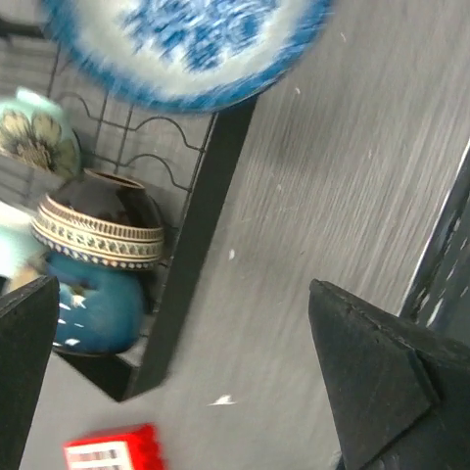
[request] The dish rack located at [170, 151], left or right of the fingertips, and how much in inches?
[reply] 0.6 inches left
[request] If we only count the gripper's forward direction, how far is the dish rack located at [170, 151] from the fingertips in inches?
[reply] 9.2 inches
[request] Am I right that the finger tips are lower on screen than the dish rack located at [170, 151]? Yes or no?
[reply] yes
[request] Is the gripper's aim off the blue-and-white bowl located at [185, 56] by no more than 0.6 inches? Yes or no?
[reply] no
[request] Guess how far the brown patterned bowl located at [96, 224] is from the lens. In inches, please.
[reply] 12.3 inches
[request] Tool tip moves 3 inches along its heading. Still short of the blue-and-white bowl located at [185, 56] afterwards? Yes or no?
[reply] yes
